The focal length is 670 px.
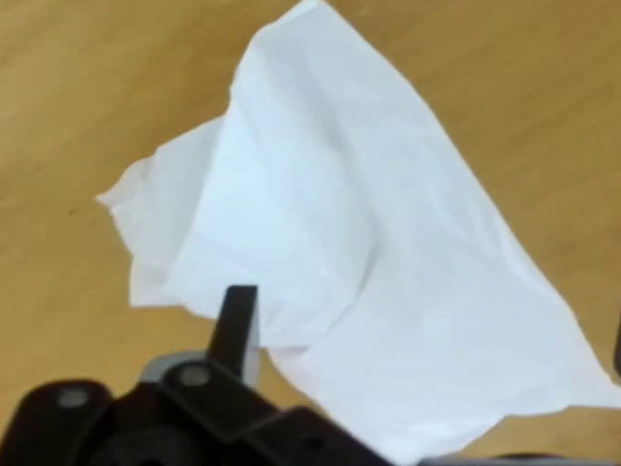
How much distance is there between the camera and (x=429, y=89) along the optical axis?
0.815 ft

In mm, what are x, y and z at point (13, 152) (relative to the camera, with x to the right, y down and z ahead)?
(-105, -28, 237)

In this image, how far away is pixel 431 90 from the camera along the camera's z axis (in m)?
0.25

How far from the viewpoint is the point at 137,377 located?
0.872 feet

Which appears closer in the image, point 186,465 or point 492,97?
point 186,465

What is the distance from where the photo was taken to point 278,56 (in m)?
0.23

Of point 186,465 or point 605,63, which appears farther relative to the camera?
point 605,63

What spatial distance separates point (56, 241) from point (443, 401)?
0.516 feet

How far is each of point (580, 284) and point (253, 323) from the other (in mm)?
186

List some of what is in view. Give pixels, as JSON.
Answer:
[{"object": "white serviette", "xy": [445, 275]}]

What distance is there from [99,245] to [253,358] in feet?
0.41

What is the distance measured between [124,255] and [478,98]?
0.14 m

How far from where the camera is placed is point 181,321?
0.26m

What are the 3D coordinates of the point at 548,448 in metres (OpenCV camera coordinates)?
(0.107, 0.097, 0.299)

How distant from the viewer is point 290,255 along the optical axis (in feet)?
0.80

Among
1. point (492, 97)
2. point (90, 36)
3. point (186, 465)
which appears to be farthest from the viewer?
point (492, 97)

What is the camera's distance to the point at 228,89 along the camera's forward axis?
23.9 cm

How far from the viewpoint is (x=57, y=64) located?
0.23 meters
